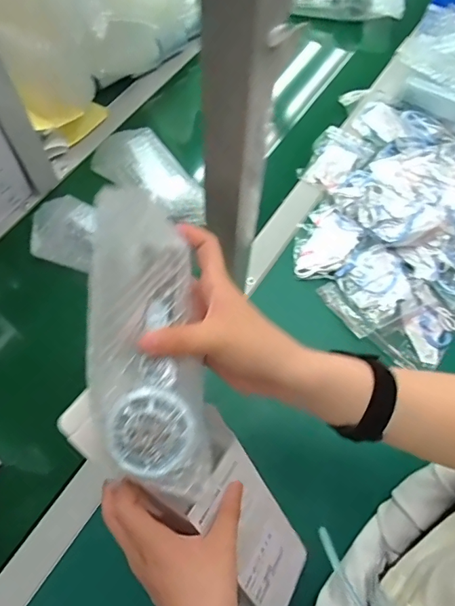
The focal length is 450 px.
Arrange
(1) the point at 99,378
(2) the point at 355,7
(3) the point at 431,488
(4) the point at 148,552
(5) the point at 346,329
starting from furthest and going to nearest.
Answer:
(2) the point at 355,7 > (5) the point at 346,329 > (3) the point at 431,488 > (4) the point at 148,552 > (1) the point at 99,378

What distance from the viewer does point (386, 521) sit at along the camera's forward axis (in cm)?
46.1

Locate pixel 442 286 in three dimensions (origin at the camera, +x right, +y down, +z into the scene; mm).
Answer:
(289, -23, 613)

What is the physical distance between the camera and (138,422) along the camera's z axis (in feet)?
0.93

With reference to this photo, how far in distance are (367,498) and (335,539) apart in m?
0.07

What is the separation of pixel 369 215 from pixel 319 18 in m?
0.50

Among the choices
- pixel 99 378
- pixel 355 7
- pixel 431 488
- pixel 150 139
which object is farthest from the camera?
pixel 355 7

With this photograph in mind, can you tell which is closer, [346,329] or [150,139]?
[346,329]

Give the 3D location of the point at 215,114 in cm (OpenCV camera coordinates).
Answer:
(-0.8, -12.8, 29.8)

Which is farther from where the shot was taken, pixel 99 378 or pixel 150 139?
pixel 150 139

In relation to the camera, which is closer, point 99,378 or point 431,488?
point 99,378

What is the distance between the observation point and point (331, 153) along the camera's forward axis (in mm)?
697

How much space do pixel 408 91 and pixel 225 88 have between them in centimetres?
58.6

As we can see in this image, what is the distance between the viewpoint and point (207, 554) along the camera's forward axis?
1.012ft

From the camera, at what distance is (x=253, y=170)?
1.137 ft

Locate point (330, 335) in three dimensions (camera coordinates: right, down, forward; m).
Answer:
(0.137, 0.043, 0.605)

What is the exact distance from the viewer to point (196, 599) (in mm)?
293

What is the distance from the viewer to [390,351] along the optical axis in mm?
575

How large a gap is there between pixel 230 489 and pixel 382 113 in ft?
2.11

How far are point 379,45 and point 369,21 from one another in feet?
0.17

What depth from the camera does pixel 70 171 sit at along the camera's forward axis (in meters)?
0.69

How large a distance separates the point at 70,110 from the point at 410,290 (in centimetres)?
55.0

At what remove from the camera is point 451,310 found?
60.2 centimetres
